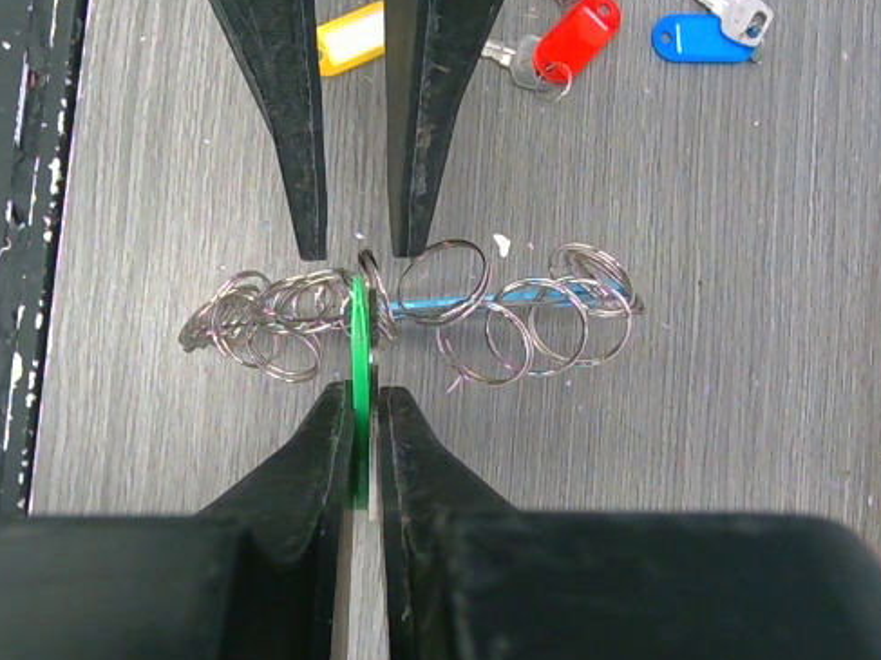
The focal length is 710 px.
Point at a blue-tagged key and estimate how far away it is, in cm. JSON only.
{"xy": [682, 37], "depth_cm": 31.8}
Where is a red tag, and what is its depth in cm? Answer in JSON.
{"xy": [570, 46], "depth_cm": 31.4}
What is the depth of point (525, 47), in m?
0.316
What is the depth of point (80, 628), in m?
0.031
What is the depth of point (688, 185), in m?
0.320
